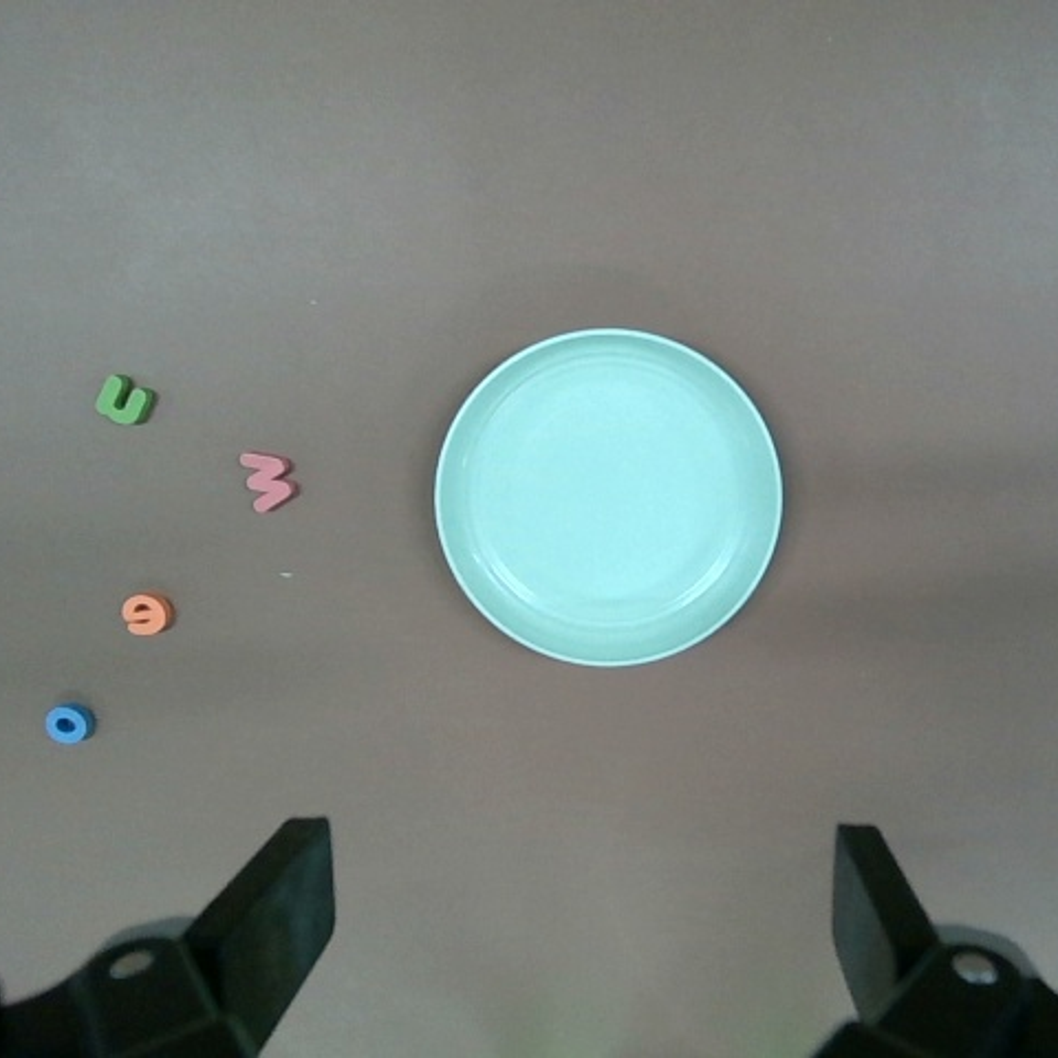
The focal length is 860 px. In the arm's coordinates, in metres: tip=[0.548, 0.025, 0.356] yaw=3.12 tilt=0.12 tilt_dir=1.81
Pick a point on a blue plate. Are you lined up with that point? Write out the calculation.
Blue plate: pixel (609, 486)
Going straight down, the gripper lands at: (603, 494)
Error right in the picture ~ 0.004 m
Error up in the picture ~ 0.005 m
Picture right, in the arm's axes = (cos(yaw), sin(yaw)) = (cos(3.12), sin(3.12)) = (-1.000, 0.022)
Picture up, in the arm's axes = (-sin(yaw), cos(yaw)) = (-0.022, -1.000)
Move = error right * picture right + error up * picture up = 0.004 * (-1.000, 0.022) + 0.005 * (-0.022, -1.000) = (-0.004, -0.005) m
New position = tip + move = (0.548, 0.025) + (-0.004, -0.005) = (0.544, 0.020) m
Length of the move = sqrt((-0.004)**2 + (-0.005)**2) = 0.006 m
Lined up (within 0.02 m)? 0.006 < 0.02, so yes
